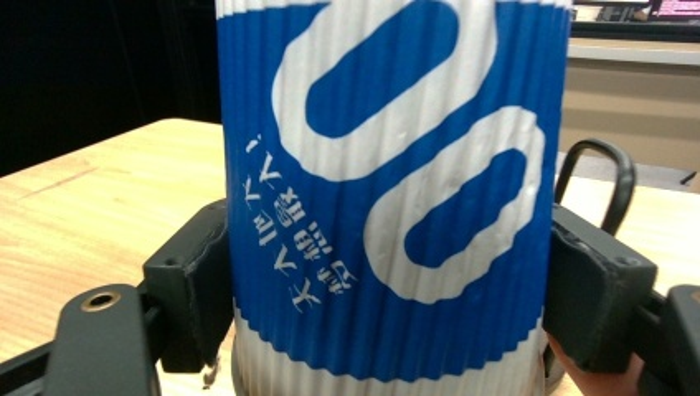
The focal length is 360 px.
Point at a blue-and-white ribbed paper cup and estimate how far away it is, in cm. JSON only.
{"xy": [392, 96], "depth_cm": 4.7}
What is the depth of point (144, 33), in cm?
122.3
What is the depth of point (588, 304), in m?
0.067
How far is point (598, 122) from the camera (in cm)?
133.2
